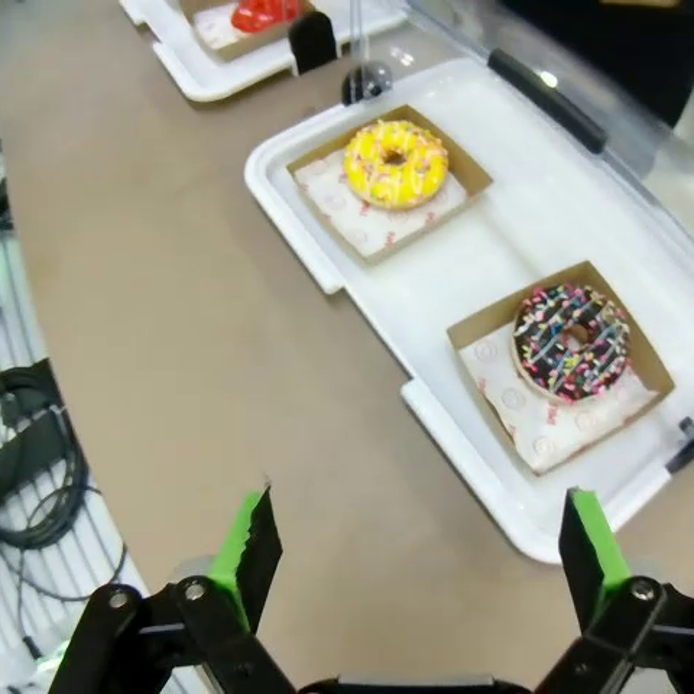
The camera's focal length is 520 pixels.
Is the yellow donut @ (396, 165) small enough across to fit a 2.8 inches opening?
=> No.
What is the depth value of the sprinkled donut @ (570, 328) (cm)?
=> ~38.6 centimetres.
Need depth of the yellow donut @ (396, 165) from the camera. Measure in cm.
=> ~44.5 centimetres.
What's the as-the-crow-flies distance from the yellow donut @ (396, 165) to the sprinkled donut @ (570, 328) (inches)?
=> ~8.2 inches.
